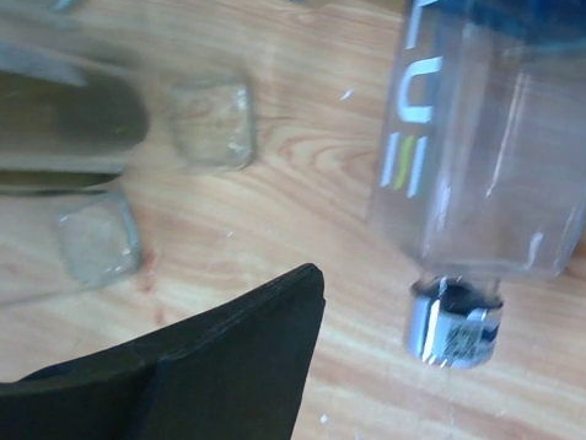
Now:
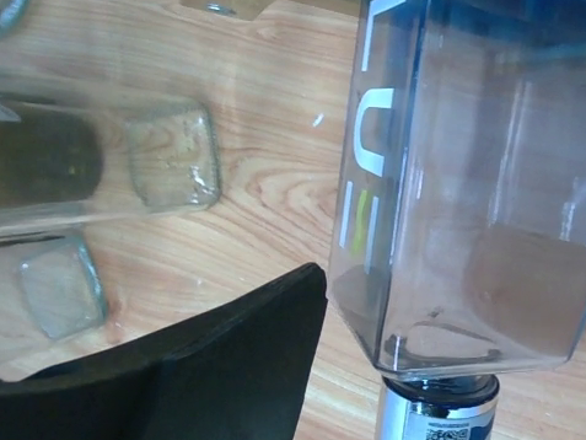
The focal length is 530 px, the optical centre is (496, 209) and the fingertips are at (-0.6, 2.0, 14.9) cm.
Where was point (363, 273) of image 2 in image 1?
[406, 199]
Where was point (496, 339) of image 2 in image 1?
[502, 259]
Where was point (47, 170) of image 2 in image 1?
[96, 127]
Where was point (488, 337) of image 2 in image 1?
[495, 257]
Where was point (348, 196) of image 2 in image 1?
[392, 142]
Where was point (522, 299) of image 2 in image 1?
[522, 233]
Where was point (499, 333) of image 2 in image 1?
[504, 256]
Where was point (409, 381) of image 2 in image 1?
[437, 284]
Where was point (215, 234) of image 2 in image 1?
[247, 191]
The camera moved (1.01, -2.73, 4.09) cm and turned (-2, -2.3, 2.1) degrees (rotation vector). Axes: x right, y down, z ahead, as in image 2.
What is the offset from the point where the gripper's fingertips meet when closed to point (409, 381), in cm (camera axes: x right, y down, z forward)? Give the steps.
Match in image 1: (437, 284)
Lens distortion: small
Without the rotation = (437, 284) rotated by (2, 2.3, -2.1) degrees = (461, 267)
Parallax in y = 267 - 381 = -114 px
Pixels from centre = 267 - 209 = 58 px
Depth = (focal length * move down - pixels from centre * move ahead) / parallax = (530 * (-2.73) - 58 * 4.09) / (-114) = (-1446.9 - 237.22) / (-114) = -1684.12 / (-114) = 14.8 cm
Right of the camera = (x - centre x) * depth / focal length = (409 - 496) * 14.8 / 530 = -2.4 cm
Down from the camera = (y - centre y) * depth / focal length = (381 - 209) * 14.8 / 530 = 4.8 cm
Offset = (right, down, depth) - fingertips = (-2.4, 4.8, 14.8) - (-0.6, 2.0, 14.9) = (-1.8, 2.8, -0.1) cm
Is that point where the fingertips would close? maybe
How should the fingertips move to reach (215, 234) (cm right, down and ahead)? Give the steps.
Match in image 1: (247, 191)
Lens distortion: small
Without the rotation = (247, 191) rotated by (2, 2.3, -2.1) degrees = (271, 182)
Parallax in x = 271 - 215 = 56 px
Pixels from centre = 271 - 496 = -225 px
Depth = (focal length * move right - pixels from centre * move ahead) / parallax = (530 * 1.01 - (-225) * 4.09) / 56 = (535.3 - (-920.25)) / 56 = 1455.55 / 56 = 26.0 cm
Right of the camera = (x - centre x) * depth / focal length = (215 - 496) * 26.0 / 530 = -13.8 cm
Down from the camera = (y - centre y) * depth / focal length = (234 - 209) * 26.0 / 530 = 1.2 cm
Offset = (right, down, depth) - fingertips = (-13.8, 1.2, 26.0) - (-0.6, 2.0, 14.9) = (-13.2, -0.8, 11.1) cm
Is that point where the fingertips would close? no
